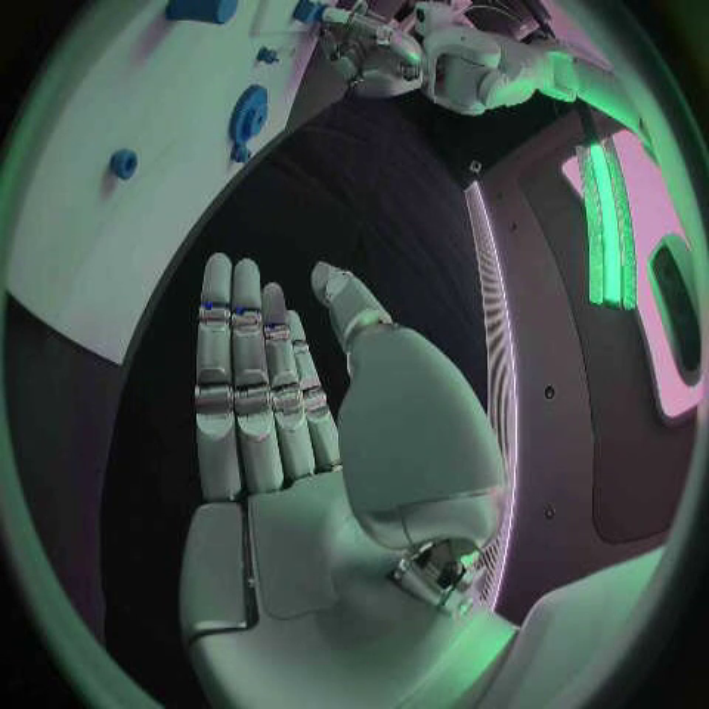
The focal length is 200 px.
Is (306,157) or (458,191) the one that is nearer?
(306,157)

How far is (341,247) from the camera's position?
788 mm

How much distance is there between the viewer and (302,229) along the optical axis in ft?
2.283

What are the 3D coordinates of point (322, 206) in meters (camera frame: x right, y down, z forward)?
(-0.113, -0.515, 0.769)

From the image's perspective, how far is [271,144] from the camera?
26.0cm

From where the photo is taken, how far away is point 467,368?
3.864ft

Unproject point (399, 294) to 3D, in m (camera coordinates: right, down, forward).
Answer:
(0.244, -0.233, 0.930)

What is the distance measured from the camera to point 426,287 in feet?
3.494

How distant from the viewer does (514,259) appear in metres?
1.384

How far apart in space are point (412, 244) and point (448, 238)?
22.43 inches

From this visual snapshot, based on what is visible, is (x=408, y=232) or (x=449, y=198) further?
(x=449, y=198)

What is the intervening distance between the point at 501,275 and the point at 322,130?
177.1 centimetres

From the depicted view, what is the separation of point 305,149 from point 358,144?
18.39 inches

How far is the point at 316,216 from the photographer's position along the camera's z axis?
74.4 centimetres

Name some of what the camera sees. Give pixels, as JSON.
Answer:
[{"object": "gear", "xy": [247, 111]}]

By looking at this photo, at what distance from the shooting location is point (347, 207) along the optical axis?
848 millimetres

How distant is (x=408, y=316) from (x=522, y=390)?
1.086 metres

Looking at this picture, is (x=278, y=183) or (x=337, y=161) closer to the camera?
(x=278, y=183)
